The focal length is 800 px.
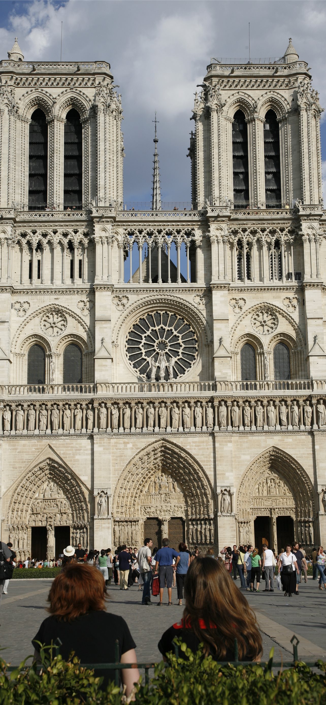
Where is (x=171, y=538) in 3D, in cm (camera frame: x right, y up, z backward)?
(31, -710, -3047)

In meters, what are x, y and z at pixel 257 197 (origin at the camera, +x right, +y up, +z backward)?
(3.99, 6.56, -33.81)

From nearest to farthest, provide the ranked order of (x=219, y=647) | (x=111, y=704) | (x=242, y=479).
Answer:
(x=111, y=704) < (x=219, y=647) < (x=242, y=479)

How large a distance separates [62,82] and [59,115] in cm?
150

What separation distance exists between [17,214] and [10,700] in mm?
30802

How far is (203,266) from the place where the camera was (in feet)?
108

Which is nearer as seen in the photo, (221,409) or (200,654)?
(200,654)

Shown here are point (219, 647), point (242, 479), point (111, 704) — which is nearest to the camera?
point (111, 704)

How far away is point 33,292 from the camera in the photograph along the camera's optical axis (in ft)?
107

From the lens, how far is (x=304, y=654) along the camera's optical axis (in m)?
8.97

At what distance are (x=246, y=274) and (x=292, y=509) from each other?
9674mm

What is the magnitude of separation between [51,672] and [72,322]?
94.9 feet

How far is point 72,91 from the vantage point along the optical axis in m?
34.5

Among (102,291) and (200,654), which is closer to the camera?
(200,654)

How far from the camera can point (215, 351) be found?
103ft

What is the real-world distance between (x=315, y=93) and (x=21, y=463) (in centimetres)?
2011

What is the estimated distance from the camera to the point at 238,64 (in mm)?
35156

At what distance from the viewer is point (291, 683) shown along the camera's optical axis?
362 centimetres

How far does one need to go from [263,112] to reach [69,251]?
1052cm

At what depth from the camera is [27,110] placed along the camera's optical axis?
34531mm

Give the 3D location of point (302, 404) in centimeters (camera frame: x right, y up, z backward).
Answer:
(534, -198, -3052)

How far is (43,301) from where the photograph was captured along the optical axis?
32.4 metres

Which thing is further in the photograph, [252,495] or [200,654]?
[252,495]
